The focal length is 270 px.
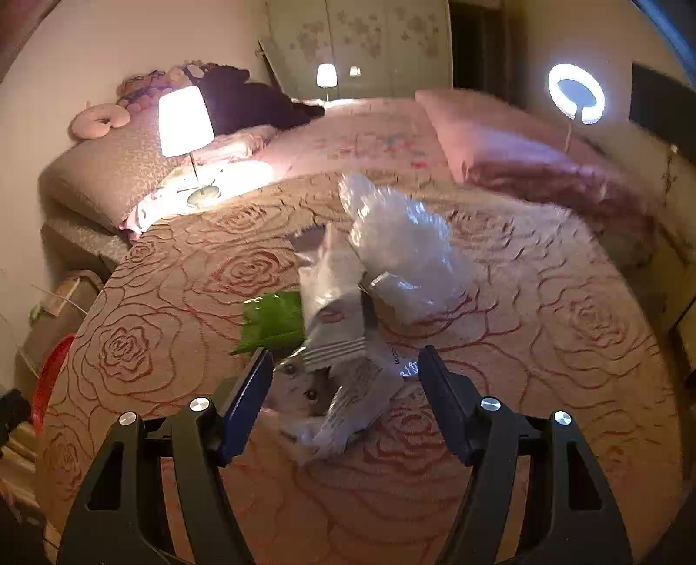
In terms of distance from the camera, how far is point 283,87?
2.65 meters

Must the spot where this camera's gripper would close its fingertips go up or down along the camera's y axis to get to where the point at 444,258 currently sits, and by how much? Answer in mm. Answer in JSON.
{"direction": "up", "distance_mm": 51}

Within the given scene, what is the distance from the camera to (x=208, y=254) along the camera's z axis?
0.24 m

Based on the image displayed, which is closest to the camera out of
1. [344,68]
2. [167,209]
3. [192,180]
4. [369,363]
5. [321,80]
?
[369,363]

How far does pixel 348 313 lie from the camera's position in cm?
11.2

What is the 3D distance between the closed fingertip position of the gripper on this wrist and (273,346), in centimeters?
4.6

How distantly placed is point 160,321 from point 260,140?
3.546 ft

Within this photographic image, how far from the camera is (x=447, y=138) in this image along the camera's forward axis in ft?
2.21

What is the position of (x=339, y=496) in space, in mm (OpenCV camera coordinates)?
(-3, 102, 100)

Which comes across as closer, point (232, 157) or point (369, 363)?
point (369, 363)

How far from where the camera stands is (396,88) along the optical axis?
2581 millimetres

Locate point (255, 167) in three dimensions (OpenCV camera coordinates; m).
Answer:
(-0.306, -0.399, 0.809)

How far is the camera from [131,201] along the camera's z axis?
714 millimetres

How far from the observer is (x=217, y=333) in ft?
0.57

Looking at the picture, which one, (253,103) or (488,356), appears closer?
(488,356)

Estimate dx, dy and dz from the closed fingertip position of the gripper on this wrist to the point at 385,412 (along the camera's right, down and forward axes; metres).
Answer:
(0.020, 0.031, 0.001)

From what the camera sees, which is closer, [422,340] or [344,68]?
[422,340]

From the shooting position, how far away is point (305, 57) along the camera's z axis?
7.825 ft

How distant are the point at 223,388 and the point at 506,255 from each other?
23.0 centimetres

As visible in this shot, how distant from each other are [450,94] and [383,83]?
1899 mm

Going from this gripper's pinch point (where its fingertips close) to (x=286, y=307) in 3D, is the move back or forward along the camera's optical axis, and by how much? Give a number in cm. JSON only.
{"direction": "forward", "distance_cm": 3.0}

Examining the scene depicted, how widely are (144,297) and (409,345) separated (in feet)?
0.79

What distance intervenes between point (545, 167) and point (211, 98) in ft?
4.92

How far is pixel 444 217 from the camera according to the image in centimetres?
24.9

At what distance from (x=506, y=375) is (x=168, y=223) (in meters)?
0.40

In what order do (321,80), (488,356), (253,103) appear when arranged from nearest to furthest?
(488,356)
(253,103)
(321,80)

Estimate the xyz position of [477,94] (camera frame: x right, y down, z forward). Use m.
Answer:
(0.908, -1.319, 1.333)
